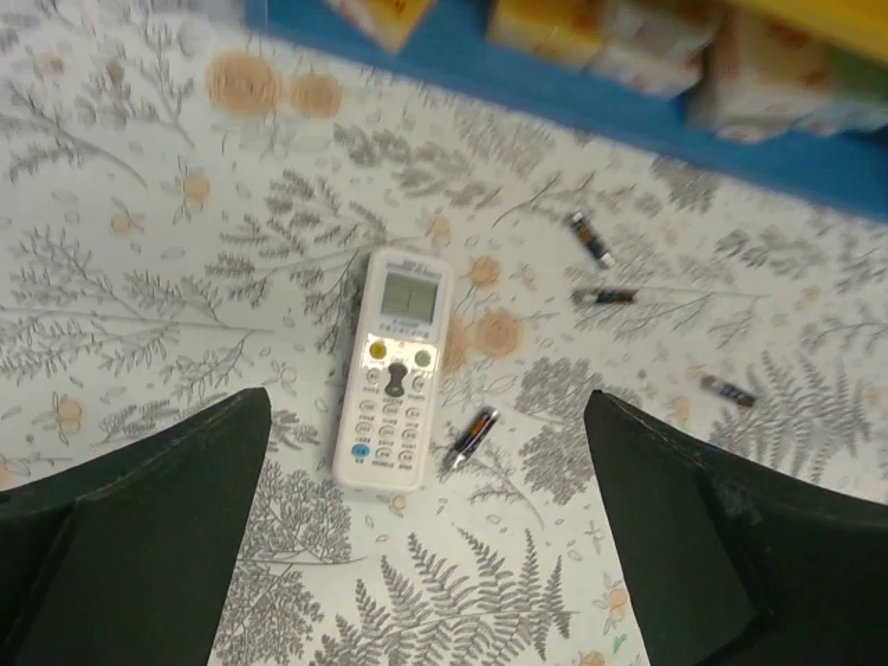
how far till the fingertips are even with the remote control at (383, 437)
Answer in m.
About 0.060m

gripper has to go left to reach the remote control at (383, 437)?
Yes

